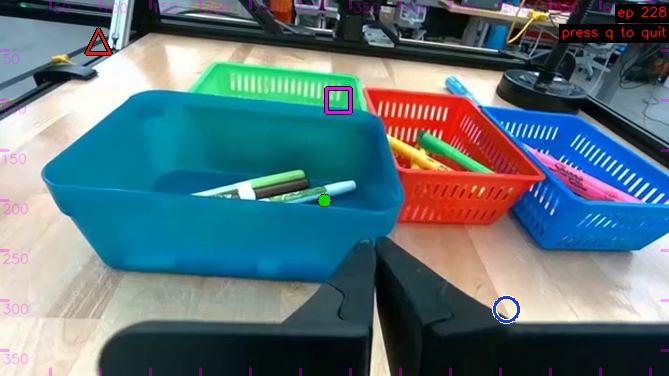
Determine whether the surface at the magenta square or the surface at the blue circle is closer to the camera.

The surface at the blue circle is in front.

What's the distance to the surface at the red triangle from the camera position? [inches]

21.0 in.

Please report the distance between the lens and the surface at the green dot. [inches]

Approximately 11.0 in.

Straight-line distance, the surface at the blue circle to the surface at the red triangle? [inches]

Roughly 25.0 in in a straight line.

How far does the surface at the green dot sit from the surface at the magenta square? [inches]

It's about 5.4 in.

